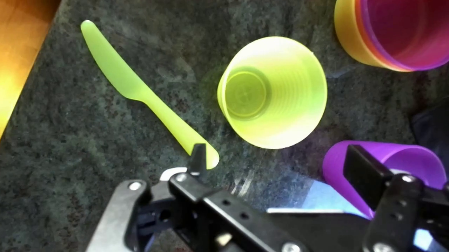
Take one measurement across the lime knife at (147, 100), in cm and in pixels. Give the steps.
Actual size ≈ 16.8 cm
Edges: (81, 32), (212, 167)
Size in the image = √((212 − 81)² + (167 − 32)²) = 188 px
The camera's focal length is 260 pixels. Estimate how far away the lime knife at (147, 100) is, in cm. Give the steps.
Distance = focal length × actual size ÷ size in the image = 260 × 16.8 ÷ 188 = 23.2 cm
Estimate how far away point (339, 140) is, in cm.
28.6
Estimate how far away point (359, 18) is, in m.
0.216
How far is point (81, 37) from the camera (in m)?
0.223
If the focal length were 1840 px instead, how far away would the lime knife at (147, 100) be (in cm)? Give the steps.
Distance = focal length × actual size ÷ size in the image = 1840 × 16.8 ÷ 188 = 164.4 cm
